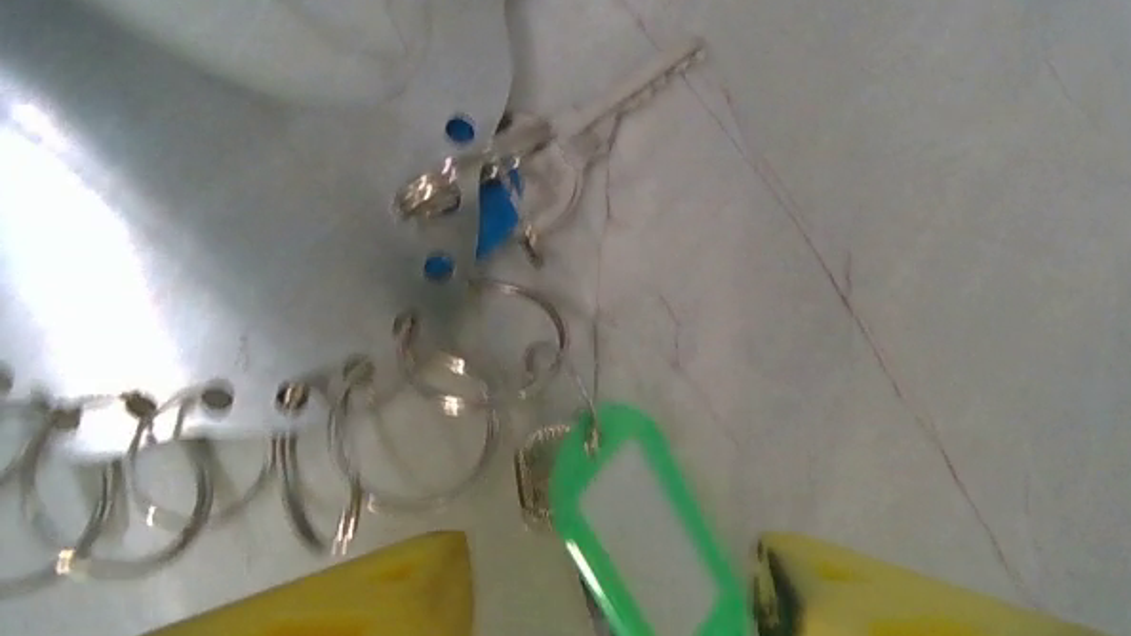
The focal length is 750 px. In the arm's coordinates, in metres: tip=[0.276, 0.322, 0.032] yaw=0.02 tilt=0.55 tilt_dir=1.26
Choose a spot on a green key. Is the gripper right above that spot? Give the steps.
Green key: at (648, 564)
Where the gripper would land: (590, 538)
Offset right in the picture ≈ 0.009 m
Offset up in the picture ≈ -0.004 m
Picture right, in the arm's axes = (cos(yaw), sin(yaw)) = (cos(0.02), sin(0.02)) = (1.000, 0.020)
Picture up, in the arm's axes = (-sin(yaw), cos(yaw)) = (-0.020, 1.000)
Move = offset right × picture right + offset up × picture up = 0.009 × (1.000, 0.020) + (-0.004) × (-0.020, 1.000) = (0.009, -0.004) m
Goal = tip + move = (0.276, 0.322) + (0.009, -0.004) = (0.285, 0.318) m
Length of the move = √(0.009² + (-0.004)²) = 0.010 m
Lined up (within 0.02 m)? 0.010 < 0.02, so yes
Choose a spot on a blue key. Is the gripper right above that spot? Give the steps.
Blue key: at (496, 212)
Where the gripper would land: (590, 538)
Offset right in the picture ≈ -0.013 m
Offset up in the picture ≈ 0.048 m
Picture right, in the arm's axes = (cos(yaw), sin(yaw)) = (cos(0.02), sin(0.02)) = (1.000, 0.020)
Picture up, in the arm's axes = (-sin(yaw), cos(yaw)) = (-0.020, 1.000)
Move = offset right × picture right + offset up × picture up = -0.013 × (1.000, 0.020) + 0.048 × (-0.020, 1.000) = (-0.014, 0.048) m
Goal = tip + move = (0.276, 0.322) + (-0.014, 0.048) = (0.262, 0.370) m
Length of the move = √((-0.014)² + 0.048²) = 0.050 m
Lined up (within 0.02 m)? 0.050 ≥ 0.02, so no
